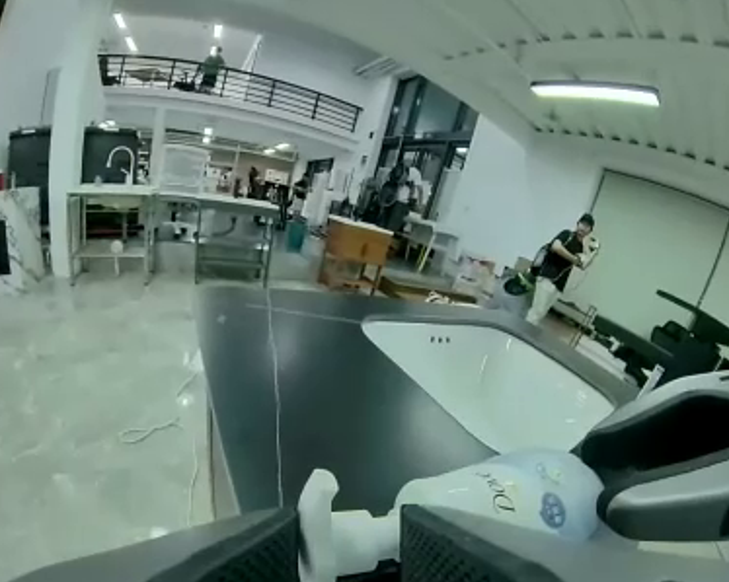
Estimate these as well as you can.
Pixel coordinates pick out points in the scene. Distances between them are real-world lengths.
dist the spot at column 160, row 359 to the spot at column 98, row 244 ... 1.80 metres
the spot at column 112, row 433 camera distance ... 0.86 metres
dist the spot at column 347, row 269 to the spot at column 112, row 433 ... 3.01 metres
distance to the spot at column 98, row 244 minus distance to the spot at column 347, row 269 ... -1.40 metres
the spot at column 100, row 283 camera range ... 2.11 metres
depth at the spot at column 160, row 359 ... 1.42 metres
